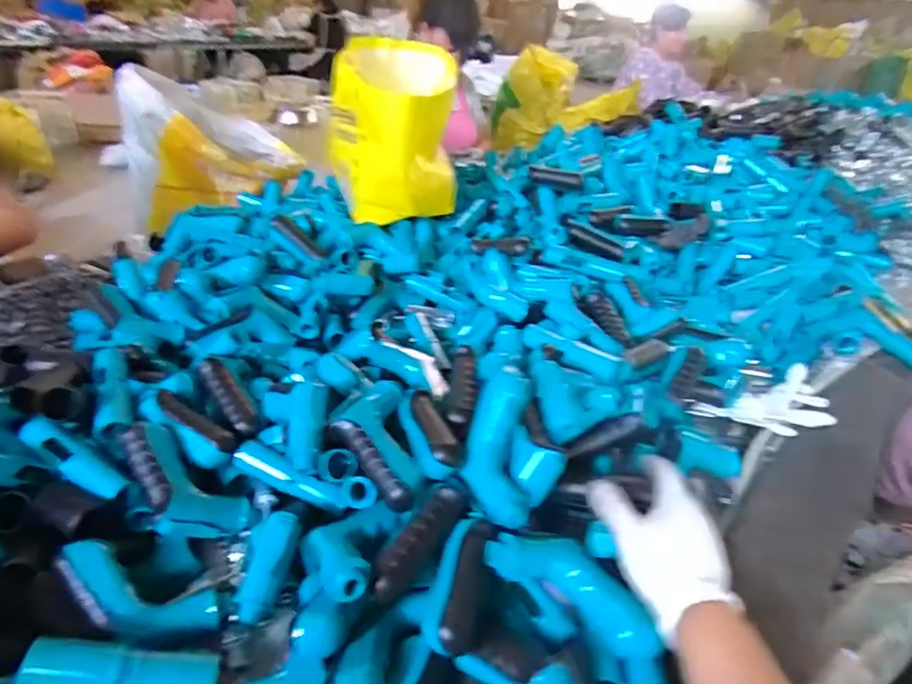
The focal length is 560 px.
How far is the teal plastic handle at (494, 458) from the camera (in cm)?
51.6
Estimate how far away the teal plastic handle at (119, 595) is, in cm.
43.8
